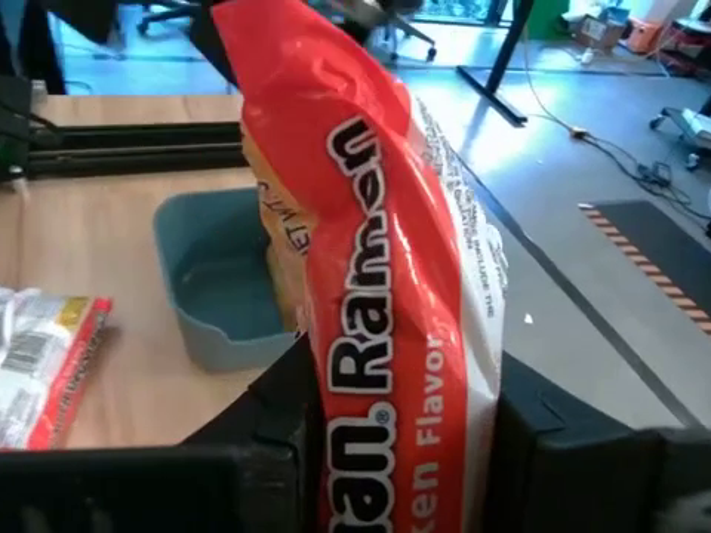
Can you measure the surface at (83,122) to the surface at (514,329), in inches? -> ~58.1 inches
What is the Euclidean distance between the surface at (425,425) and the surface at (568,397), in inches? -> ~0.9 inches
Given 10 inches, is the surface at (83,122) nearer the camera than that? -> nope
